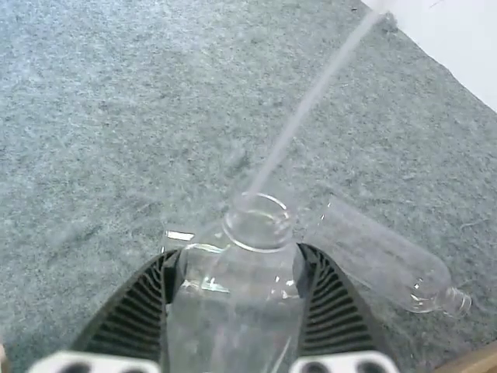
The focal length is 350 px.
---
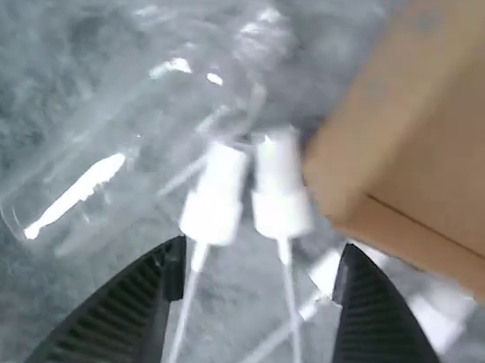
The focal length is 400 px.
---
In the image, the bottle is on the left.
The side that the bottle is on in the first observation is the right.
